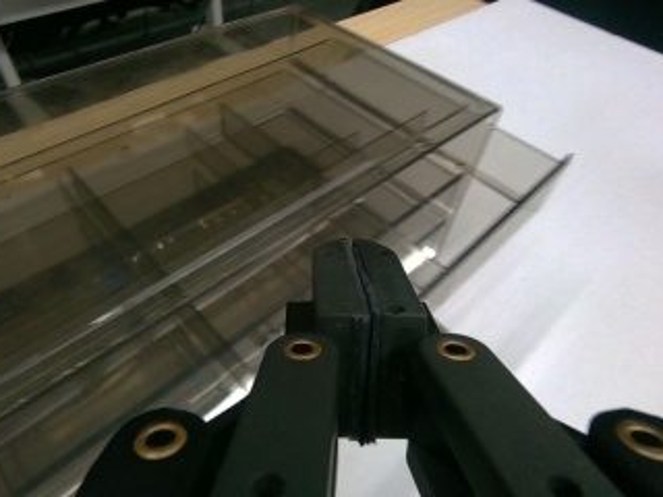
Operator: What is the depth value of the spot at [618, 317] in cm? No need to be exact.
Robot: 27
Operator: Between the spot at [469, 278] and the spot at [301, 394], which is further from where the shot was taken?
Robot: spot at [469, 278]
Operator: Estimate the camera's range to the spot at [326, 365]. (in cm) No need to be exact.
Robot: 7
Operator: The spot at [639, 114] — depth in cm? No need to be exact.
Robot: 41
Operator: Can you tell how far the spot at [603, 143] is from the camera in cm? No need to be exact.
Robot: 38
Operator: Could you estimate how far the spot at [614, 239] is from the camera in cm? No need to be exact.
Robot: 31
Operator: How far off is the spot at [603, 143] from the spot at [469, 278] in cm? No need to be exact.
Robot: 21
